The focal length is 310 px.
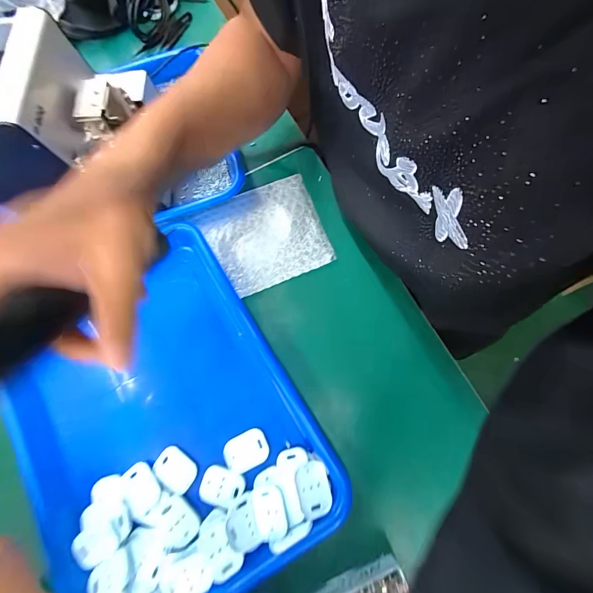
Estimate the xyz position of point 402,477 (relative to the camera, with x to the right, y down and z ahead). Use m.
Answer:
(0.092, 0.158, 0.274)

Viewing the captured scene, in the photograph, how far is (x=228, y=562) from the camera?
25.7 centimetres

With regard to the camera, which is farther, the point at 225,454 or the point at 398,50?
the point at 225,454

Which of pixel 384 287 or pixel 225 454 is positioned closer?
pixel 225 454

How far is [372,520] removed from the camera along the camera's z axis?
0.279 m

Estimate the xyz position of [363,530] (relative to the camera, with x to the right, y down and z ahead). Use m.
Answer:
(0.060, 0.207, 0.279)

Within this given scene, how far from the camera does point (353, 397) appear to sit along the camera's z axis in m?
0.310

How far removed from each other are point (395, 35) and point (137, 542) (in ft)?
1.313

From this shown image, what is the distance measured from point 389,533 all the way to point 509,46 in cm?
33.0

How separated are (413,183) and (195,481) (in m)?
0.304

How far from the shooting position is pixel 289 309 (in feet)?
1.135

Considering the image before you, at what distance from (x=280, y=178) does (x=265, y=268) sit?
11.5 centimetres

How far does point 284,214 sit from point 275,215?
0.46 inches

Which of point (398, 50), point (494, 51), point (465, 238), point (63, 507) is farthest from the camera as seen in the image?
point (63, 507)

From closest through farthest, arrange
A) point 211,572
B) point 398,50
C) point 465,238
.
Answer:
point 398,50, point 465,238, point 211,572

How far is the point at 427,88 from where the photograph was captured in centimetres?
13.3

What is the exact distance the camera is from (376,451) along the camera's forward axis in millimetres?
289

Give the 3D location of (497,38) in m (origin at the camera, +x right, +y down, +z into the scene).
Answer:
(0.065, -0.083, 0.101)

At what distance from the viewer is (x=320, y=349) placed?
13.12 inches

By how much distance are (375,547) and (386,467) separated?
0.065 meters

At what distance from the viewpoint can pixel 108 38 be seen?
1.566ft

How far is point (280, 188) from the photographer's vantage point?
0.371 metres

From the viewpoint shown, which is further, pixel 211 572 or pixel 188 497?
pixel 188 497
